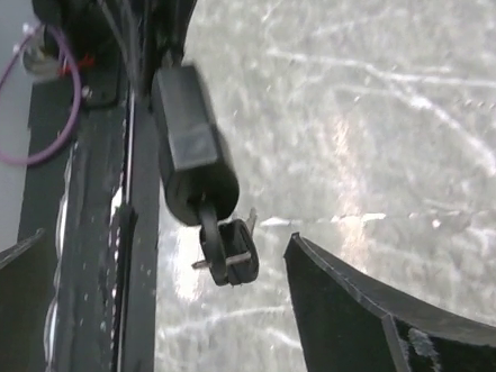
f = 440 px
Q1. How long is the black padlock at (195, 161) in actual size?
A. 5.3 cm
B. 9.7 cm
A1. A

Q2. What's the black padlock at (195, 161)'s width?
A. 1.3 cm
B. 2.3 cm
A2. B

